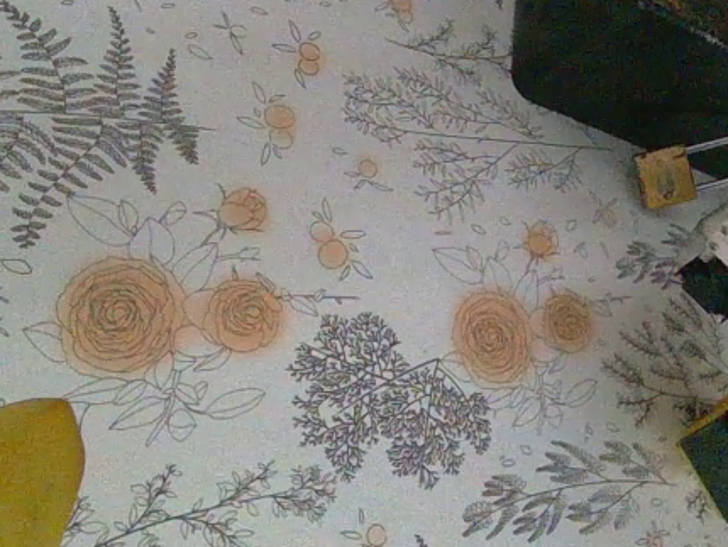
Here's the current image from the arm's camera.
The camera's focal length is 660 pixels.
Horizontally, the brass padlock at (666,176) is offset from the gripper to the right.
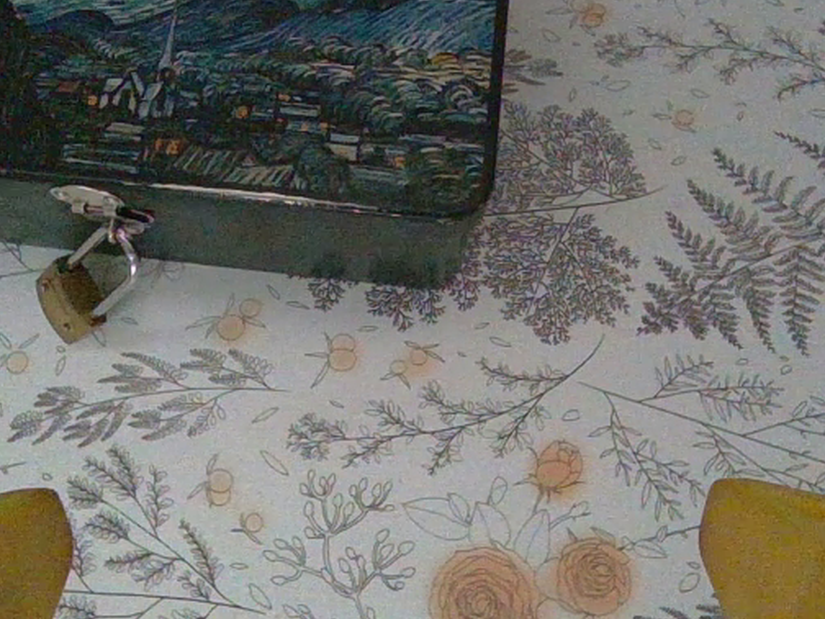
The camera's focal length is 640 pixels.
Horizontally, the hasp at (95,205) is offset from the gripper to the left.
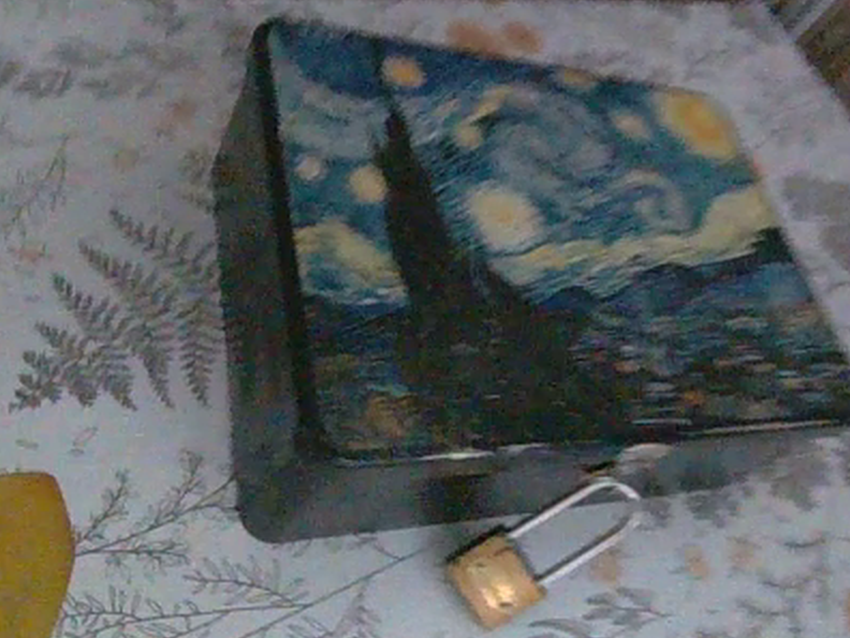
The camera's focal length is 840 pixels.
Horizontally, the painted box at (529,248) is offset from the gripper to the right.
